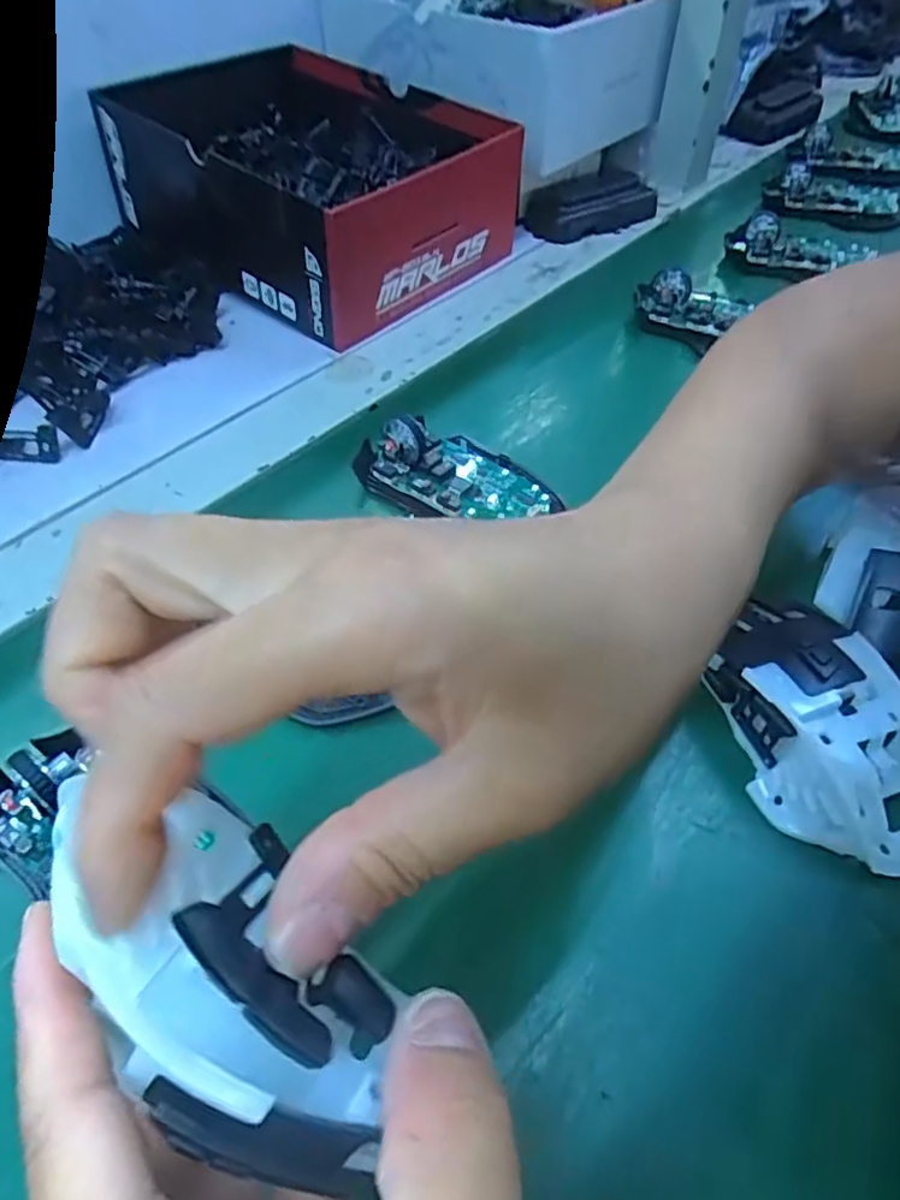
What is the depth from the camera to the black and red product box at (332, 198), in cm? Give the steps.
Opposite edges: (87, 95), (512, 245)
Real size parallel to the image plane: about 33.5 cm
Size in pixels = sqrt((512 - 87)^2 + (245 - 95)^2) = 451 px
Focal length: about 720 px
Depth = focal length * real size / size in pixels = 720 * 33.5 / 451 = 53.5 cm
